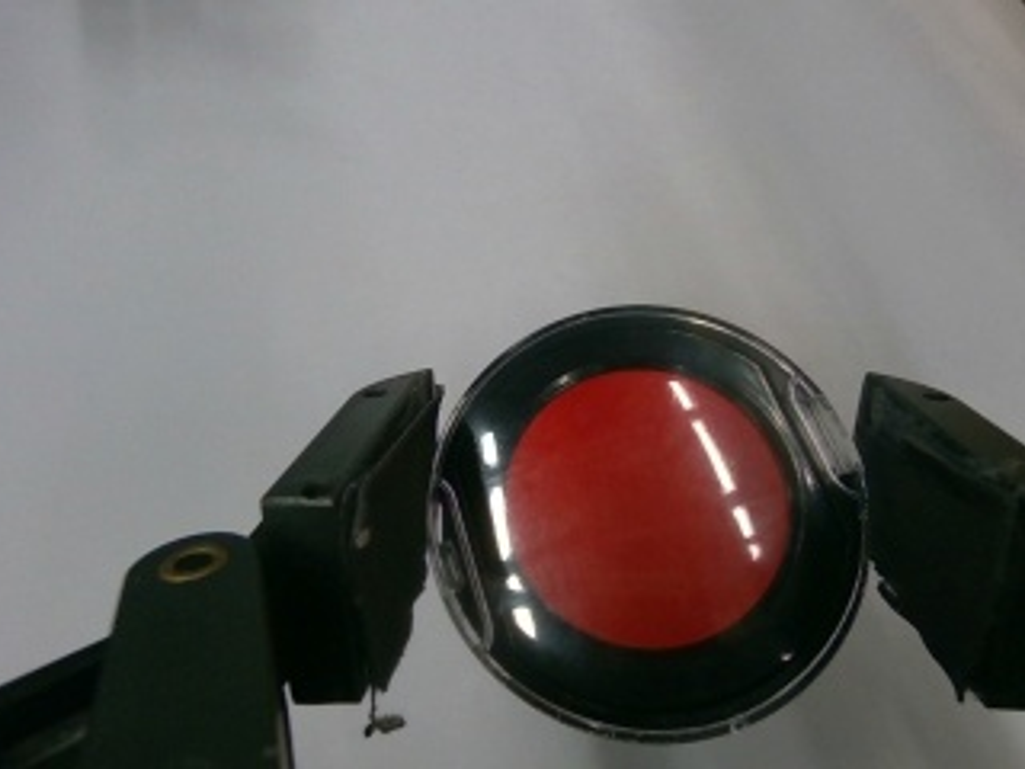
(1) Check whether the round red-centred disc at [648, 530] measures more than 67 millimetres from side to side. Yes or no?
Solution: no
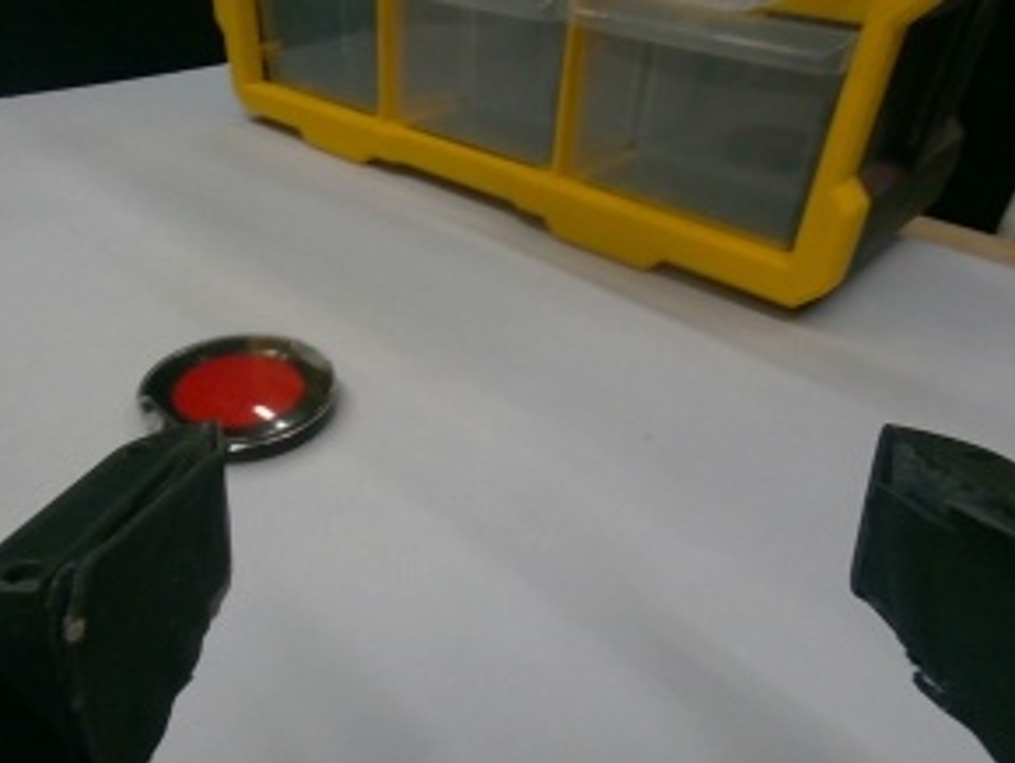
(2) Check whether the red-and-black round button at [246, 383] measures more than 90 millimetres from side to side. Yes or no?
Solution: no
